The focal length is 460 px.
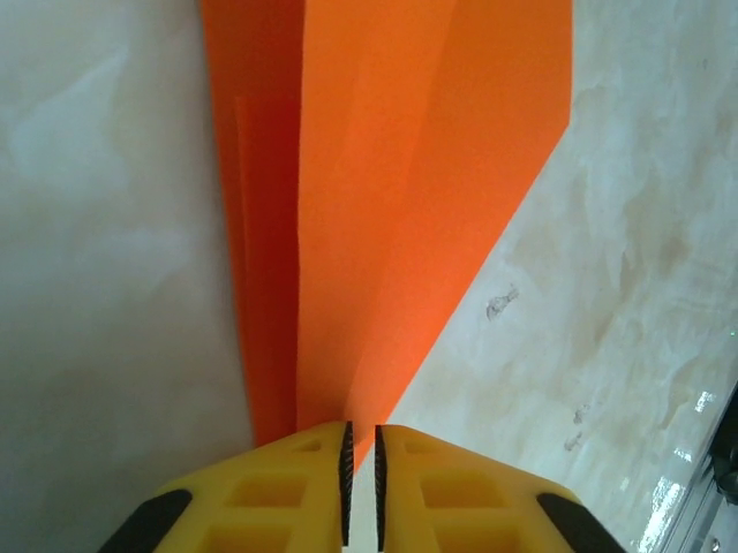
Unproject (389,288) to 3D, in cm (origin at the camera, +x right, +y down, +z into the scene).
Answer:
(0.6, 0.2, 9.8)

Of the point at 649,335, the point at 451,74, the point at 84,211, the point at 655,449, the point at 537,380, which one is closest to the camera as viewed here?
the point at 84,211

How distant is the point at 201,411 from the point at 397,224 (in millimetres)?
53

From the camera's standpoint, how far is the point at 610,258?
16.1cm

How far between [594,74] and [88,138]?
139mm

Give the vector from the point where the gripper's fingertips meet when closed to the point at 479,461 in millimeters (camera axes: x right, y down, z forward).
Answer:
(18, -5, -20)

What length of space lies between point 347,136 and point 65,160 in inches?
1.83

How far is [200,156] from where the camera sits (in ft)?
0.240

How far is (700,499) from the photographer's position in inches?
10.97

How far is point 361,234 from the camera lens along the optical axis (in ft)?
0.299

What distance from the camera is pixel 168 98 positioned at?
0.069 m

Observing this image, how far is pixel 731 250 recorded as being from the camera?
0.241 meters

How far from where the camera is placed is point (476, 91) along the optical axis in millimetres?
105

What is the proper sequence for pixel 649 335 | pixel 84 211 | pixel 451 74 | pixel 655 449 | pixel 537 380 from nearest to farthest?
pixel 84 211 → pixel 451 74 → pixel 537 380 → pixel 649 335 → pixel 655 449

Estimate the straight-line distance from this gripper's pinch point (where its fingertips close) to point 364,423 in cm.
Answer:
0.6

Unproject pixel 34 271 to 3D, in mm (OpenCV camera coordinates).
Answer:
(-46, -1, 62)

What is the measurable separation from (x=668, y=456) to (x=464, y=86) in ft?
0.758

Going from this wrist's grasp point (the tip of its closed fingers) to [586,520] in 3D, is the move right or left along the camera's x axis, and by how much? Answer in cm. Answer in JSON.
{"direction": "right", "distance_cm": 2.8}

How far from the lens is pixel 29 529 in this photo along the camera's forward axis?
67mm

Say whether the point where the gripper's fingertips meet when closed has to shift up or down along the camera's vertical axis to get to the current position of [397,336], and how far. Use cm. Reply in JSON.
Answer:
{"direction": "up", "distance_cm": 2.2}

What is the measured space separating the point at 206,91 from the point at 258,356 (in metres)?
0.046

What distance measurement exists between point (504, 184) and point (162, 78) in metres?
0.083

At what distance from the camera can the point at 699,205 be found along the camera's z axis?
20.4 centimetres

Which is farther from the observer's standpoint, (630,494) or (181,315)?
(630,494)

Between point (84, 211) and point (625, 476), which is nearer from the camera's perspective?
point (84, 211)

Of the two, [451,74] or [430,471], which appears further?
[451,74]

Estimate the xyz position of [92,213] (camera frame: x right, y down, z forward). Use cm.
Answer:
(-3.9, -1.0, 6.6)
